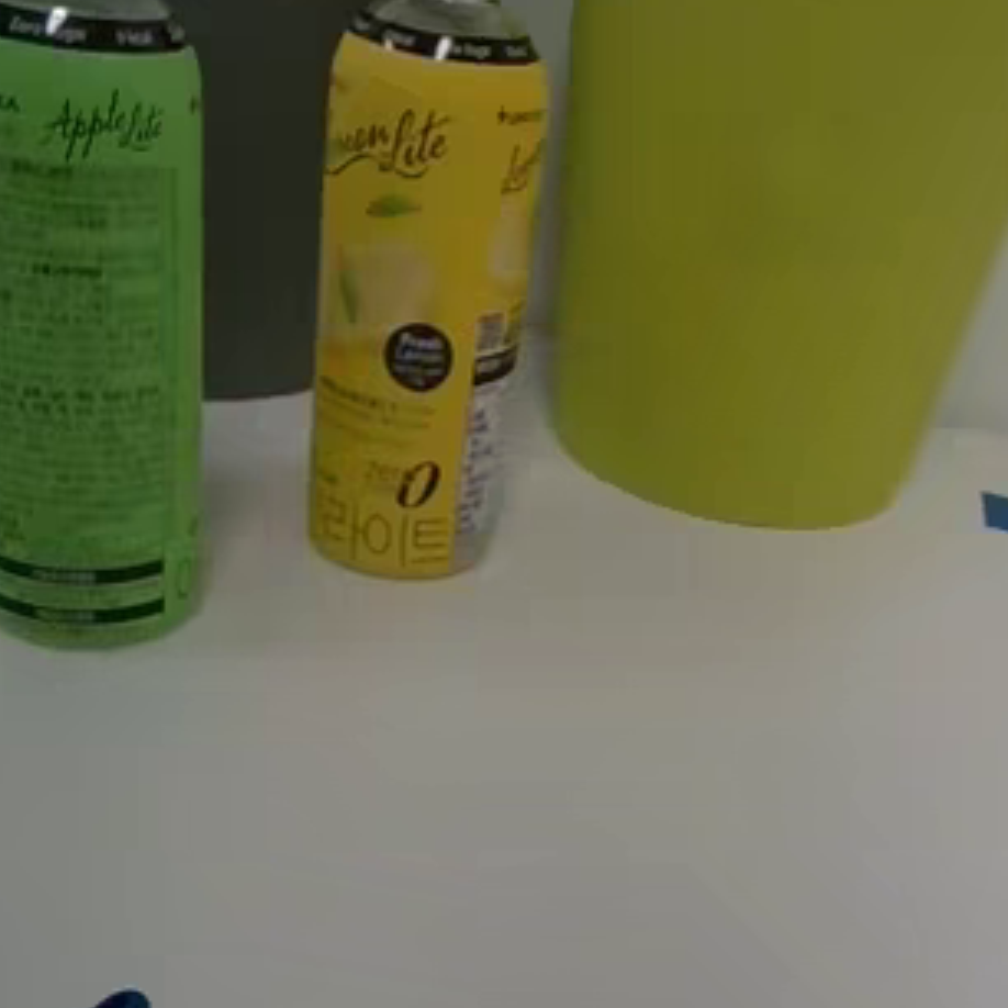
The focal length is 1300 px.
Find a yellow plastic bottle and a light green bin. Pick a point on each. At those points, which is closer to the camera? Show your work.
Yellow plastic bottle: at (433, 261), depth: about 37.4 cm
Light green bin: at (805, 163), depth: about 43.1 cm
Comparison: 37.4 < 43.1
Closer: yellow plastic bottle
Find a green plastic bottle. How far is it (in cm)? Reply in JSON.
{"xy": [64, 248], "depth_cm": 30.7}
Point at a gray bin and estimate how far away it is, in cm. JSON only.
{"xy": [258, 84], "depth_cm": 46.1}
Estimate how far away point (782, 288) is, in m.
0.459
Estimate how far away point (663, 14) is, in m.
0.420
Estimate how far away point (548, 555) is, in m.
0.465
